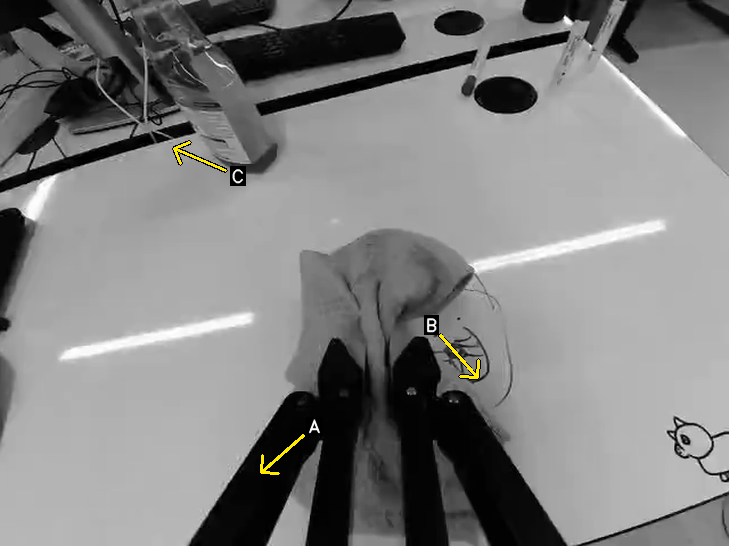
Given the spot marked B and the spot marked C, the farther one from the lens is the spot marked C.
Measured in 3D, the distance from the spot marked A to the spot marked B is 8.1 inches.
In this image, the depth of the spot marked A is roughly 3.7 inches.
